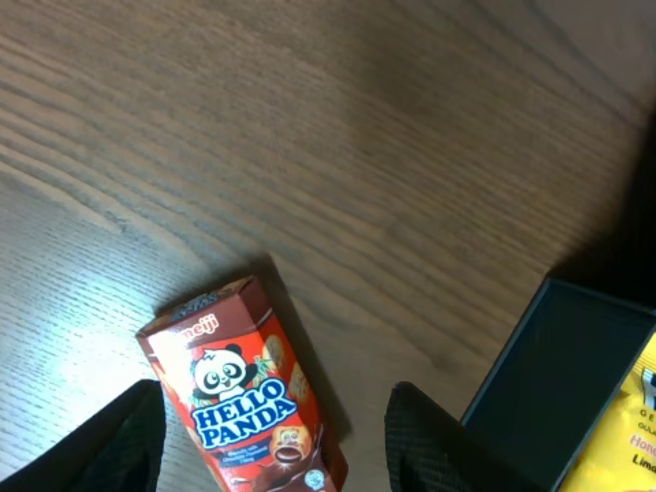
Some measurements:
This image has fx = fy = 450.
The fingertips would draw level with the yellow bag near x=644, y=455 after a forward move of 8.5 cm.
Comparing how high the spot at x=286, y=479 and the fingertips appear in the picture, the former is lower.
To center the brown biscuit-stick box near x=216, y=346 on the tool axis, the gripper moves 3.0 cm to the left and 8.5 cm down.
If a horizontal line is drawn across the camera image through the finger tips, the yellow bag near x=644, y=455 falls below it.
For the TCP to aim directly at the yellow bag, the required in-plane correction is 19.1 cm to the right and 12.3 cm down.
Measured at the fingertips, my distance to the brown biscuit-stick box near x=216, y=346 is 15.4 cm.
